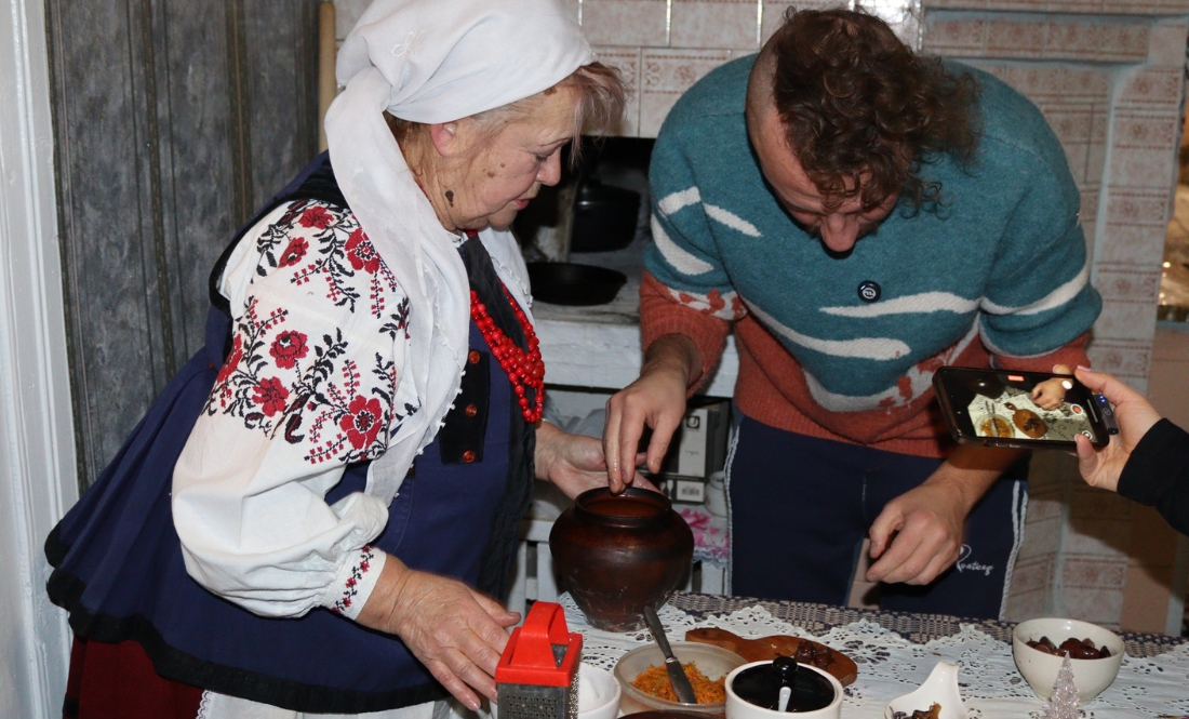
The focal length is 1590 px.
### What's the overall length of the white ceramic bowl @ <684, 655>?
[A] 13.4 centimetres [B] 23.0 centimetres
[A] 13.4 centimetres

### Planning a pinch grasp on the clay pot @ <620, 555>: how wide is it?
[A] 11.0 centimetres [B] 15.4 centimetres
[B] 15.4 centimetres

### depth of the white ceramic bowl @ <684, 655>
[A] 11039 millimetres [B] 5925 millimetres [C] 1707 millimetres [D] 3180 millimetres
[C] 1707 millimetres

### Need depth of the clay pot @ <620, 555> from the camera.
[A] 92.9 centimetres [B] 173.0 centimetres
[B] 173.0 centimetres

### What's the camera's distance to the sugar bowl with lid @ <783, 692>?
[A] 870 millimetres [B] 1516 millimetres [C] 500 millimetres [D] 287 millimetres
[B] 1516 millimetres

